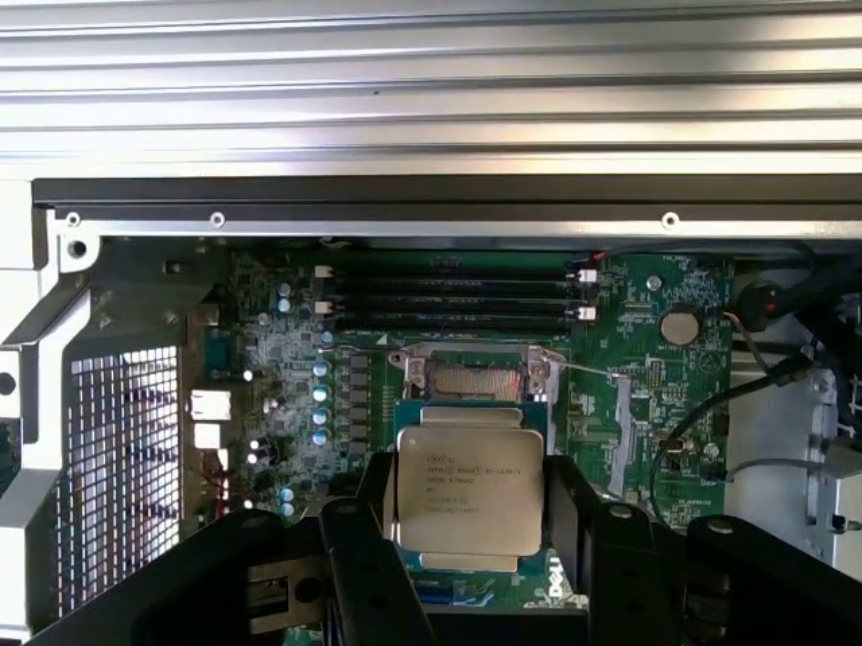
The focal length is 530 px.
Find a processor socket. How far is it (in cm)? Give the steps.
Location: (472, 494)
Opposite edges: (468, 554), (471, 426)
Size in pixels = √((471 - 468)² + (554 - 426)²) = 128 px
True size ≈ 3.3 cm
Distance from the camera = focal length · true size / size in pixels = 530 · 3.3 / 128 = 13.7 cm
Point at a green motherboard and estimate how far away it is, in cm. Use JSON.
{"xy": [318, 322], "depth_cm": 31.9}
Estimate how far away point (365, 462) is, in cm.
32.1
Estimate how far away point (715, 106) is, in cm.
31.1
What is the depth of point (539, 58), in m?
0.321
